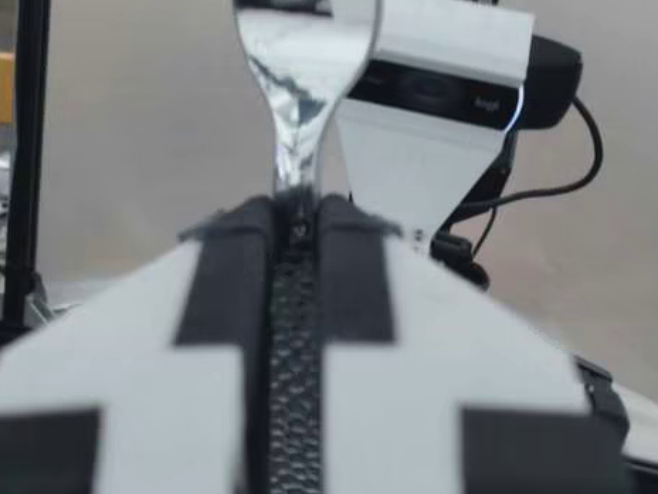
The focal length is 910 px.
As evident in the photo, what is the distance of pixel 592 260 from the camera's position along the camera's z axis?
853 mm

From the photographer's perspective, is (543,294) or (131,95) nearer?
(131,95)

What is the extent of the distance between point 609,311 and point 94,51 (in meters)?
0.52

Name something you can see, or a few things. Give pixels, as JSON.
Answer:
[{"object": "fork", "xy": [299, 7]}]

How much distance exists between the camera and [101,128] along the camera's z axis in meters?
0.75

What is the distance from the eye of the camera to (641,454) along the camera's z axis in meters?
0.77

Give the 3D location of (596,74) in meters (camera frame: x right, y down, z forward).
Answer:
(0.232, -0.150, 0.793)

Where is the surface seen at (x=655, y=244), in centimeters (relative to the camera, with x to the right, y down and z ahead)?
(29.4, -0.2, 83.0)

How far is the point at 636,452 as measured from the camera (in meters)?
0.78

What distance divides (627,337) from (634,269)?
0.222 ft

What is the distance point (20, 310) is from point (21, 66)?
0.21 metres

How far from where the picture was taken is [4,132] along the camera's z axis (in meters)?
3.56

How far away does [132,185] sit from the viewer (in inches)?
30.68

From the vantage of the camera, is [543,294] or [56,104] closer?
[56,104]

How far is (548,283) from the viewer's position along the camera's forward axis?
34.48 inches

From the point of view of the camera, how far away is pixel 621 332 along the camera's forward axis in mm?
864

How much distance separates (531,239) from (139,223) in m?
0.37
